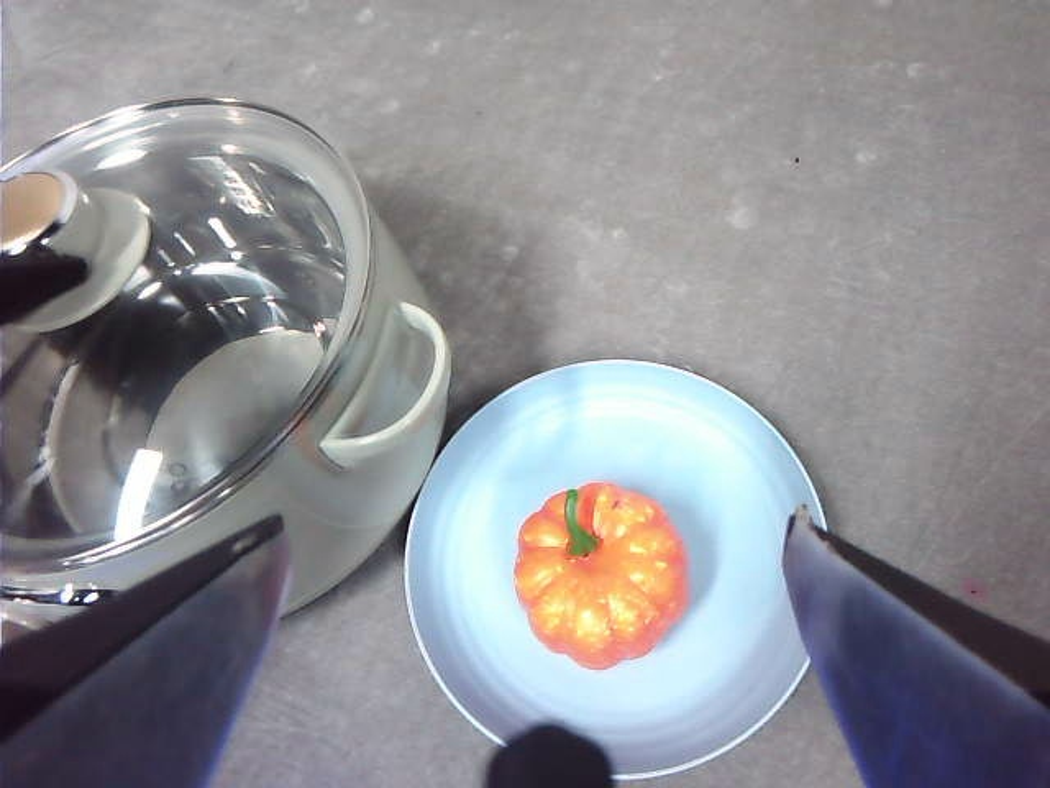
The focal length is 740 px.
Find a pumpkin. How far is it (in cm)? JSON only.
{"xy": [599, 572], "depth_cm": 31.5}
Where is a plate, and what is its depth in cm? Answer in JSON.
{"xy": [689, 427], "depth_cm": 38.9}
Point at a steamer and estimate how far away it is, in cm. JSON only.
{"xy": [369, 445], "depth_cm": 28.8}
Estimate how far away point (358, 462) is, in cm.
30.4
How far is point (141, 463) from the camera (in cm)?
39.6
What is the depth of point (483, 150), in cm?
51.6
